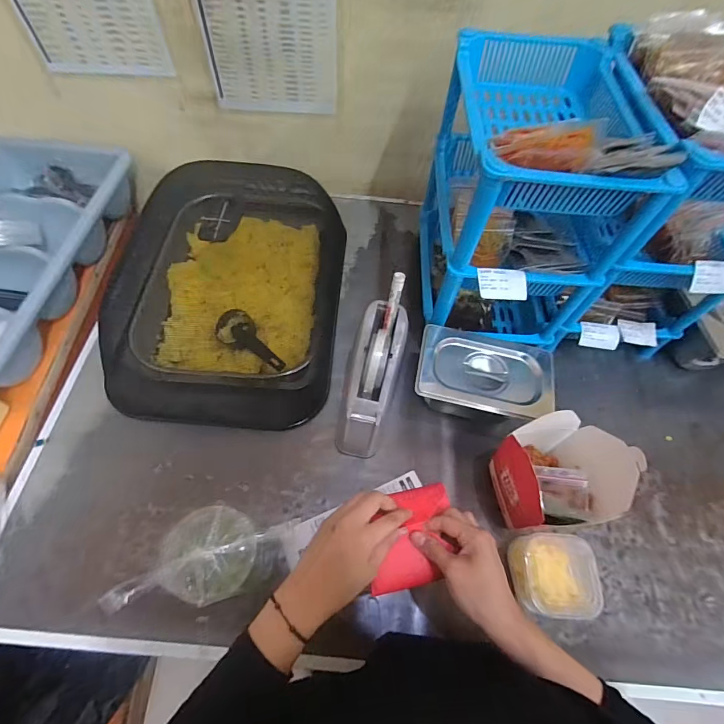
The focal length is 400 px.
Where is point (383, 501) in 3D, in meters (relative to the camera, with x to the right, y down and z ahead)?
(0.021, 0.133, 0.378)

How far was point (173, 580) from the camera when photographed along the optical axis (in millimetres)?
380

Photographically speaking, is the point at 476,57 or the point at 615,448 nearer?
the point at 615,448

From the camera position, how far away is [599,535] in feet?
1.69

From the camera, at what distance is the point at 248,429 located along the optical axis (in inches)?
22.57

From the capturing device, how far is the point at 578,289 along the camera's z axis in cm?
51.3

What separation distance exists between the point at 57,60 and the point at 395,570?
89.3cm

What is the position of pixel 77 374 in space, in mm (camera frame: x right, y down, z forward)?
(-420, 18, 586)

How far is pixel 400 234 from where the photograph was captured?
2.501ft

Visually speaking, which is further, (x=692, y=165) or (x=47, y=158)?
(x=47, y=158)

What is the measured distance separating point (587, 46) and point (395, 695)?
30.13 inches

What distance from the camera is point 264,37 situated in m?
0.61

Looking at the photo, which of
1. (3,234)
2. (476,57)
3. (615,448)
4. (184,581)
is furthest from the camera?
(3,234)

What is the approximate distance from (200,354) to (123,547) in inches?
10.28

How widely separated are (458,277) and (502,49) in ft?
0.99

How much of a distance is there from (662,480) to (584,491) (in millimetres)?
226

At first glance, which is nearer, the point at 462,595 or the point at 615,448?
the point at 462,595

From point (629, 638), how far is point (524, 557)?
16.5cm

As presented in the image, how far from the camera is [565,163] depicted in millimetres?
366

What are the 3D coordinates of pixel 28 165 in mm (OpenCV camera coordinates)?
(-662, -391, 788)

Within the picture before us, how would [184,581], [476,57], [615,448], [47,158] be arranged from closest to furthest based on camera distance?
[184,581], [615,448], [476,57], [47,158]

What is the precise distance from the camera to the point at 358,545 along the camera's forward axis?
0.34 metres

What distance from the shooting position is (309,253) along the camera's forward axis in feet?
2.23
